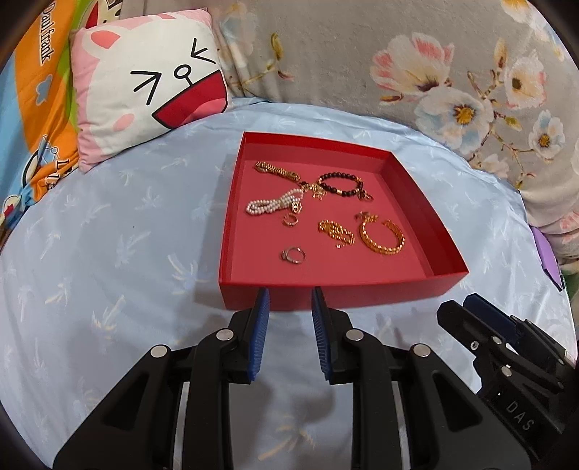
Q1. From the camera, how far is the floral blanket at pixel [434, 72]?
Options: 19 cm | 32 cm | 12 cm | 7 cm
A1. 32 cm

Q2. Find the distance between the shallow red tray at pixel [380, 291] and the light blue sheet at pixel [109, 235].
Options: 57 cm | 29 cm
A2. 29 cm

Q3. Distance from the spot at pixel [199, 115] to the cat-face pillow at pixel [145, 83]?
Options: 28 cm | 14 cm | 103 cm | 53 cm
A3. 14 cm

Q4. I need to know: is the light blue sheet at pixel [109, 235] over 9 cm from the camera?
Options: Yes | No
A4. Yes

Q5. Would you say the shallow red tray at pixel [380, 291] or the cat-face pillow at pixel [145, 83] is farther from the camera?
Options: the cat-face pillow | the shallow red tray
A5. the cat-face pillow

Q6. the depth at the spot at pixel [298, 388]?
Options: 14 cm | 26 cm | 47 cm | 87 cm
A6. 14 cm

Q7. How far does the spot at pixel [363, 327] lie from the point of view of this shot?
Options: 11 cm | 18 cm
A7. 18 cm

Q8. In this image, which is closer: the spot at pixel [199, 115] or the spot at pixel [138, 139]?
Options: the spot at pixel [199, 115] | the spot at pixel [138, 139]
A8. the spot at pixel [138, 139]

